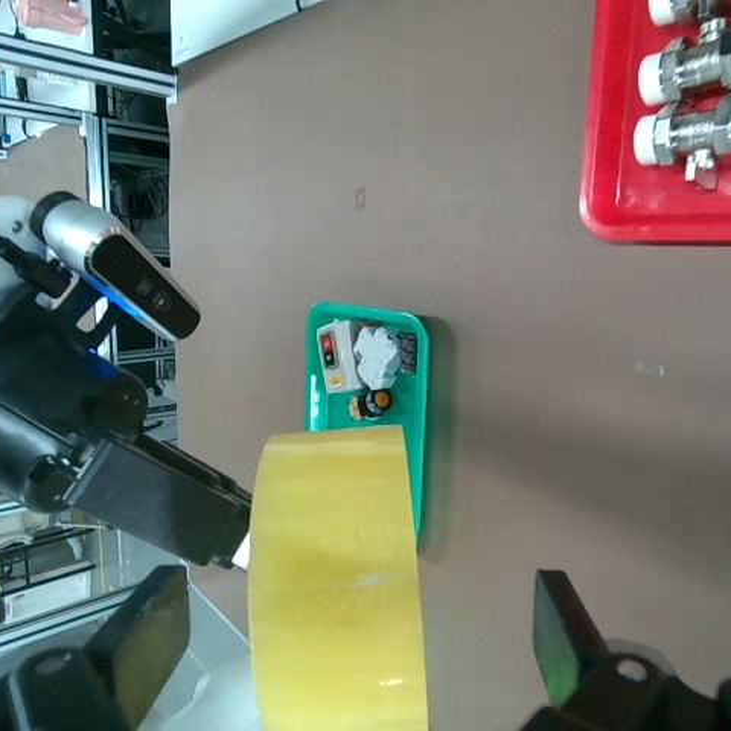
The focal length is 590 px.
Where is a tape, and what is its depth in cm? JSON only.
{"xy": [335, 609], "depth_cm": 16.1}
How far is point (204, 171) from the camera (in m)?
1.196
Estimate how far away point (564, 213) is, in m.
0.607
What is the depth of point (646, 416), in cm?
56.3
